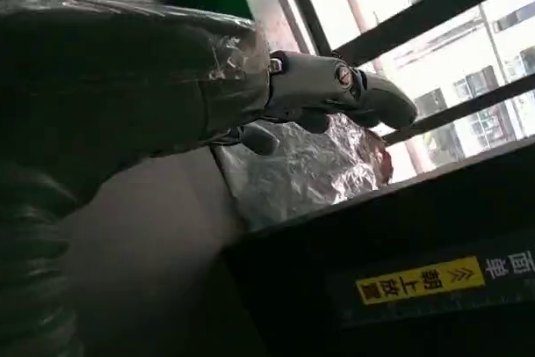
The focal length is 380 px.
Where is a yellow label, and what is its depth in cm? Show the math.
Location: (451, 276)
Opposite edges: (358, 291), (480, 270)
Size in the image = √((480 - 358)² + (291 - 270)²) = 124 px
Physical size ≈ 8.4 cm
Depth = focal length × physical size / size in the image = 380 × 8.4 / 124 = 25.7 cm
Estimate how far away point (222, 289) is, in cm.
31.7
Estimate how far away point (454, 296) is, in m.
0.247
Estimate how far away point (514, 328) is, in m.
0.236
